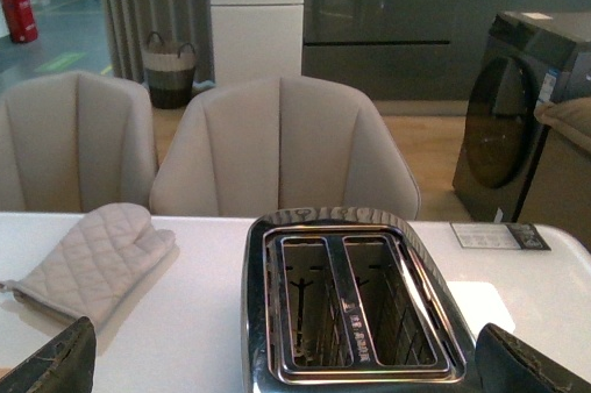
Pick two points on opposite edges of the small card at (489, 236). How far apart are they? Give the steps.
True span ≈ 13.5 cm
Edge pixels: (456, 236), (540, 236)
Span in the image = 540 - 456 = 84 px
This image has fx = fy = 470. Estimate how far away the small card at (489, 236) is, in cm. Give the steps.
Distance from the camera = focal length · true span / span in the image = 470 · 13.5 / 84 = 75.5 cm
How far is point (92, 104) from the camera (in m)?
0.971
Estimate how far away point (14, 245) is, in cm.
73.8
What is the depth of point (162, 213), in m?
0.850
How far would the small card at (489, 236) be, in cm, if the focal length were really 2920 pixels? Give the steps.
Distance from the camera = focal length · true span / span in the image = 2920 · 13.5 / 84 = 469.3 cm
